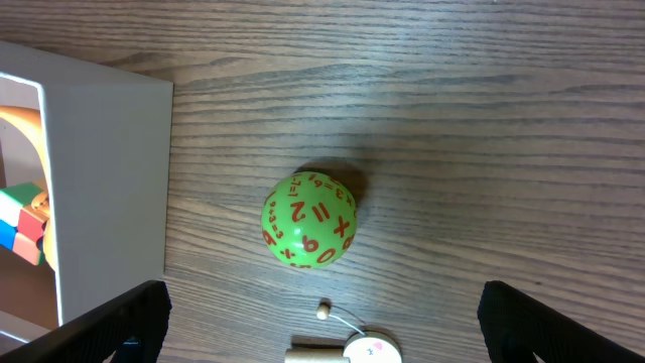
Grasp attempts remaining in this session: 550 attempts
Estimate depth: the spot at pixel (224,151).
10.4in

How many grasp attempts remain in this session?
550 attempts

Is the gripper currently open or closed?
The gripper is open.

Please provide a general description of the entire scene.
A green ball printed with red numbers and symbols rests on a surface with a brown wood grain. To the left is a grey box-like container holding a multicoloured cube and an orange-yellow item, and near the bottom edge lies a small object with a round, pale face and a thin cord ending in a bead. Two black gripper fingers are visible at the lower corners.

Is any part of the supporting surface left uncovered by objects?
Yes, much of the surface is uncovered.

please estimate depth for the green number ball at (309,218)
7.7in

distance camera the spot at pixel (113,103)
8.1in

